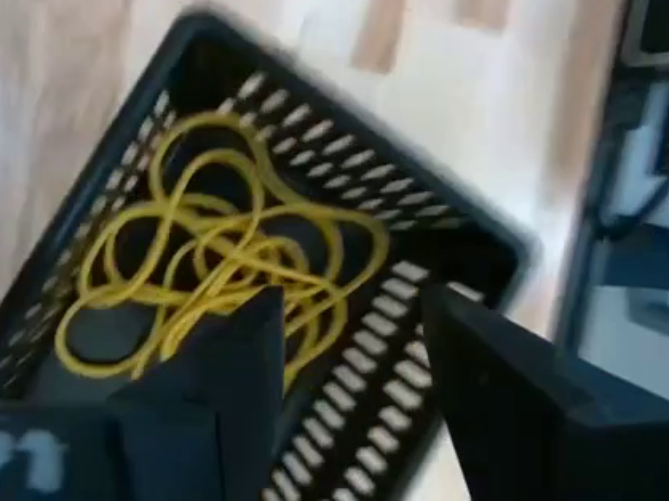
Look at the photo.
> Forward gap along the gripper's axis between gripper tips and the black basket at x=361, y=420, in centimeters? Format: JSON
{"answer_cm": 3.2}
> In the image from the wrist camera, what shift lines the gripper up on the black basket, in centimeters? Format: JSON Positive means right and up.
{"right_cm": 0.5, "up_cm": -5.7}
